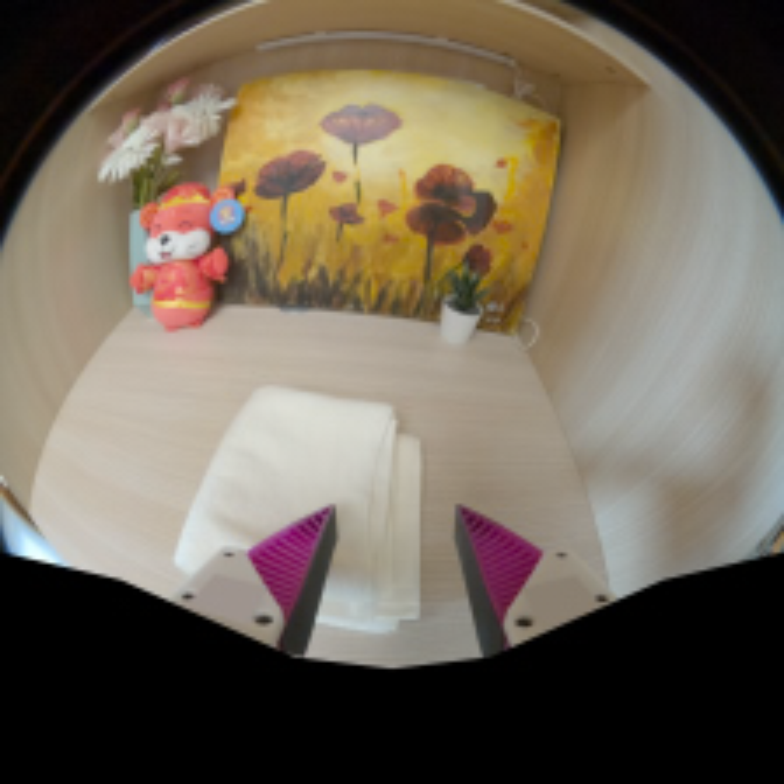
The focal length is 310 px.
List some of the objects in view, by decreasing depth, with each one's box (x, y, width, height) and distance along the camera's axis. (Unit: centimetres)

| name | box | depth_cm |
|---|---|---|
| small potted plant | [441, 245, 53, 98] | 42.0 |
| yellow flower painting | [220, 70, 340, 262] | 34.7 |
| red plush toy | [130, 182, 112, 150] | 32.7 |
| white folded towel | [175, 385, 245, 245] | 21.8 |

